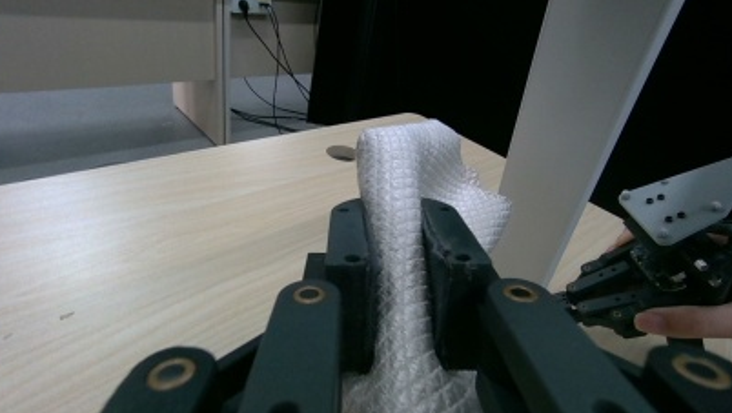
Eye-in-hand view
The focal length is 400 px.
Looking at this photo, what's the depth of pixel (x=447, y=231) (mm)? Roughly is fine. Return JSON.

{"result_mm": 90}

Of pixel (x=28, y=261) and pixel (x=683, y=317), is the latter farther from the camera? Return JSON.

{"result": false}

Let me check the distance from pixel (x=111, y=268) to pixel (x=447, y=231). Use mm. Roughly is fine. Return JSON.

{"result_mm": 333}

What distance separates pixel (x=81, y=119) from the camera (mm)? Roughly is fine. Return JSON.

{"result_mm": 1837}

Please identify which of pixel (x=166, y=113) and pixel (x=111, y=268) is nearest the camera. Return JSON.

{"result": "pixel (x=111, y=268)"}

